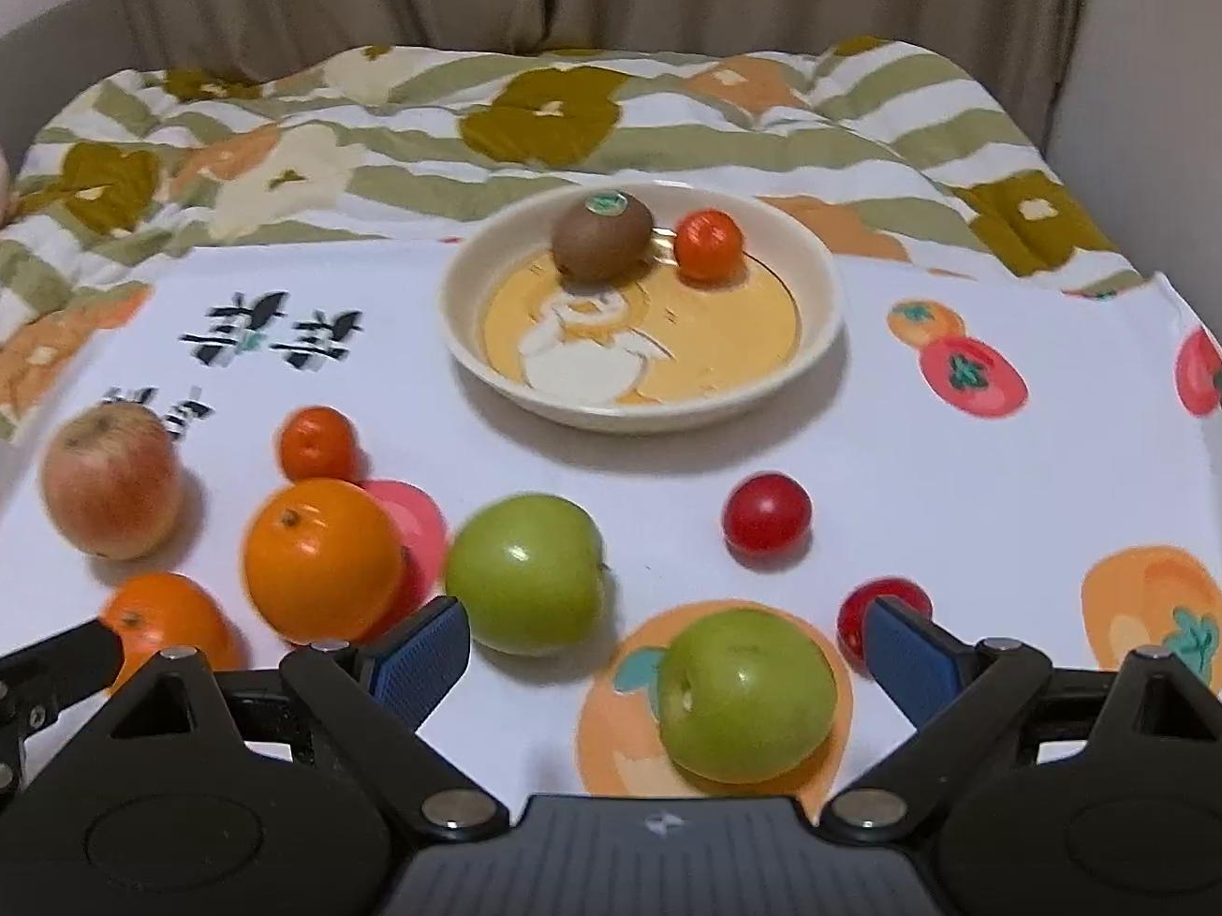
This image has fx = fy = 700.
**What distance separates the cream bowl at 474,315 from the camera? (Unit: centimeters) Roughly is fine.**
around 33 cm

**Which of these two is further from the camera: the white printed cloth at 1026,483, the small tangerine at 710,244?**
the small tangerine

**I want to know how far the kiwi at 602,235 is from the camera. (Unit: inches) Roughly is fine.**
around 14 in

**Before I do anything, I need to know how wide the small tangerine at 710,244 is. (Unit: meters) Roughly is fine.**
around 0.04 m

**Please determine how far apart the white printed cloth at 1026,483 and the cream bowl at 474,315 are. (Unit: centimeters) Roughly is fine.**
around 27 cm

